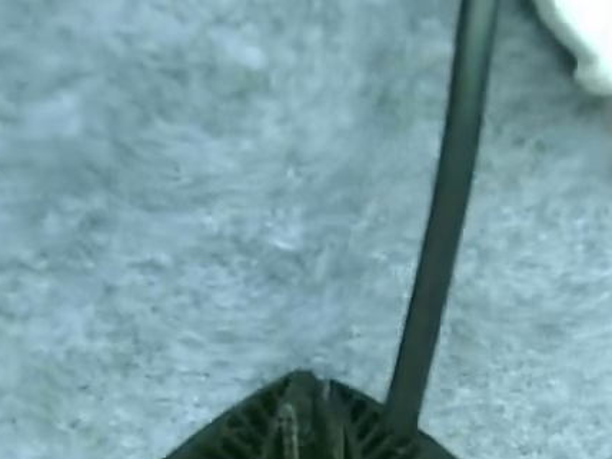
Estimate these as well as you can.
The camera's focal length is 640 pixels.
Need depth of pixel (514, 95) from the camera. Measure in cm. 10.0 centimetres or so.
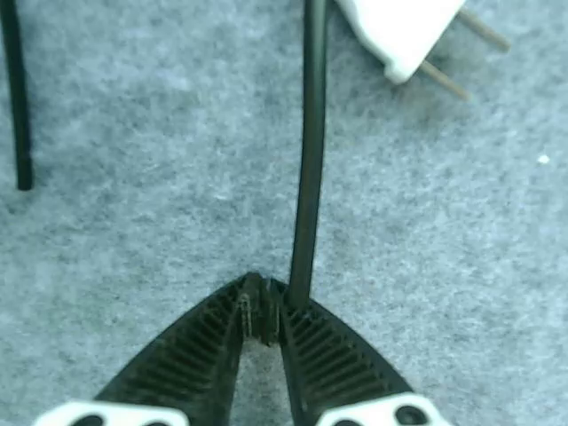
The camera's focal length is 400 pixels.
Need depth of the white pronged adapter @ (403, 32) from the camera. Measure in cm. 8.3 centimetres or so.
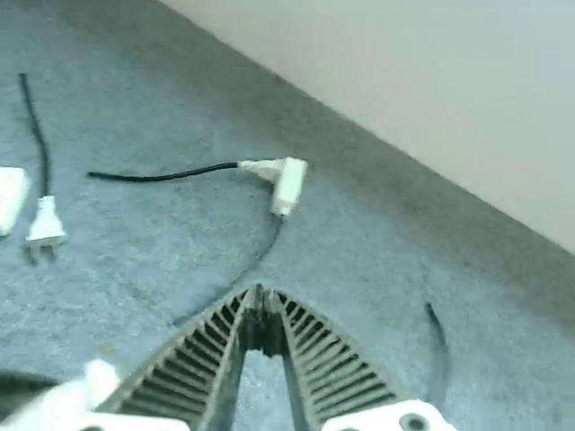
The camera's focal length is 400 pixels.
Need depth of pixel (73, 18) from the camera. Measure in cm. 40.6 centimetres or so.
